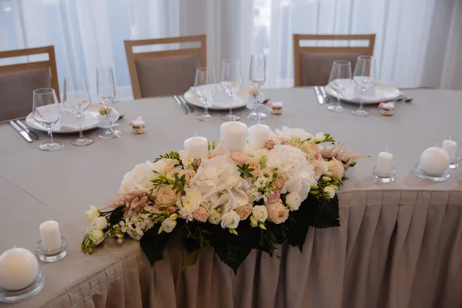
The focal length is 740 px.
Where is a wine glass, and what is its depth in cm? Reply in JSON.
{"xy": [106, 98], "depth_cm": 253.9}
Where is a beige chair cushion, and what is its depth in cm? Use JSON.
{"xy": [167, 75], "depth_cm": 347.8}
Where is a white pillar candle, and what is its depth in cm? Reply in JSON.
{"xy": [50, 236], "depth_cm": 187.0}
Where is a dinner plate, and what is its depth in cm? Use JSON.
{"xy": [69, 121], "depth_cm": 263.2}
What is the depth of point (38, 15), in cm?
427.8
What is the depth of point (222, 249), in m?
2.00
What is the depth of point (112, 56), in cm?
466.2
